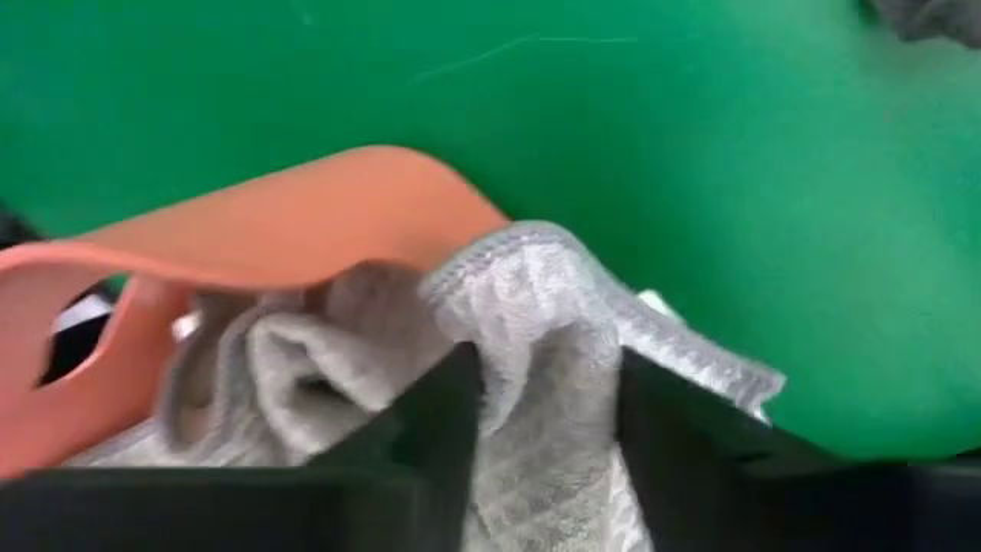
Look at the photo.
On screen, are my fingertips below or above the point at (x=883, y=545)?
above
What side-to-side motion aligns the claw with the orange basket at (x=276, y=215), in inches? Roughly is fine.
left by 2
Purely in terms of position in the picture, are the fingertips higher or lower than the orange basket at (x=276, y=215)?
lower
